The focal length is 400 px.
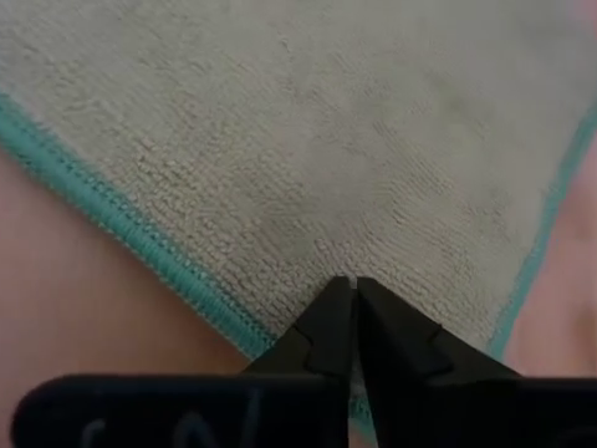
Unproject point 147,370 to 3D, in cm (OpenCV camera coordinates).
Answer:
(-3.3, 3.2, 9.0)

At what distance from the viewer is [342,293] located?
0.298 feet

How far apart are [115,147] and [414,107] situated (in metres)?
0.093

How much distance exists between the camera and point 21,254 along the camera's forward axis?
0.086m

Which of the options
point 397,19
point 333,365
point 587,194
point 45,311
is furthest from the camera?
point 587,194

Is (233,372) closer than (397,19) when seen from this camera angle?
Yes

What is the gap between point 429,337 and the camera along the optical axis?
68mm

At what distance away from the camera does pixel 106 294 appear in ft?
0.296

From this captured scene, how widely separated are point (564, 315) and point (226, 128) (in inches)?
5.68

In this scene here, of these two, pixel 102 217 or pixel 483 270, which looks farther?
pixel 483 270

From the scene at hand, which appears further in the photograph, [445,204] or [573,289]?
[573,289]

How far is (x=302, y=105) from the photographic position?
118 millimetres

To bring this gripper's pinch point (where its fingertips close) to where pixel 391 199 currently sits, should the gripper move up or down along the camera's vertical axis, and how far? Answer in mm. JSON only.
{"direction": "up", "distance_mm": 28}

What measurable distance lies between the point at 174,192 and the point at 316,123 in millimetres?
46

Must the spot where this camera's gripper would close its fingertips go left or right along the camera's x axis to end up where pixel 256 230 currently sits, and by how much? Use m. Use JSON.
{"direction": "left", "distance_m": 0.027}

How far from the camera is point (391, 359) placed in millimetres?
69

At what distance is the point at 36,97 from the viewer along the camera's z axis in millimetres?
92

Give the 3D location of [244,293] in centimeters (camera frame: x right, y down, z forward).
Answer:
(-1.3, 1.7, 9.9)

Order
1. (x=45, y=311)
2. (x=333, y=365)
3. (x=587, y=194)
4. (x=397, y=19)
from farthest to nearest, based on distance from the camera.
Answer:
1. (x=587, y=194)
2. (x=397, y=19)
3. (x=45, y=311)
4. (x=333, y=365)

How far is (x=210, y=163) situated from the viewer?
104 mm

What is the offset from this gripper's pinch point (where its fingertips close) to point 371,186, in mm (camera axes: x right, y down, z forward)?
(6, -32, 12)

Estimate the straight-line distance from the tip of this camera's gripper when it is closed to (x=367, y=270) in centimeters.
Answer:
0.9

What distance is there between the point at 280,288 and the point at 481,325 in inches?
2.73

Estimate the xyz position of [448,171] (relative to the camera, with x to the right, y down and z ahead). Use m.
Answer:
(0.051, -0.018, 0.134)

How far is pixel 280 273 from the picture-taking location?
0.342 ft

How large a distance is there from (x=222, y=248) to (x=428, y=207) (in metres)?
0.067

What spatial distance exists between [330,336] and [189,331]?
41mm
